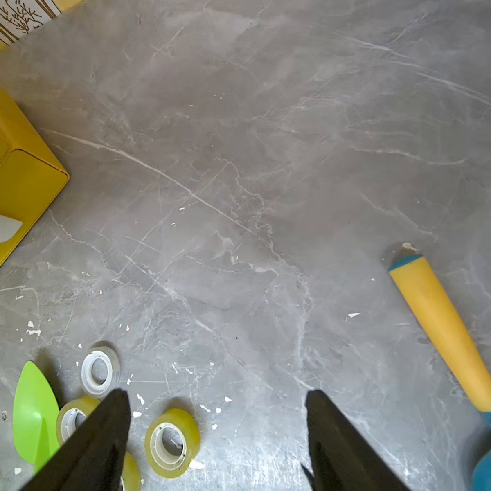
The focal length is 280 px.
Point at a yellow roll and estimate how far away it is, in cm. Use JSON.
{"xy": [169, 464], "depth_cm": 24.3}
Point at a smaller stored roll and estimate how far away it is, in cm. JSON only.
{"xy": [76, 410], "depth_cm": 28.6}
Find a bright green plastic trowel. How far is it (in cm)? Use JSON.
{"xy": [35, 406], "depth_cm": 31.1}
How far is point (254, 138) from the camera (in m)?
0.285
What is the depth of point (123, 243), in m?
0.317
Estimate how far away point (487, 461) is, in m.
0.178
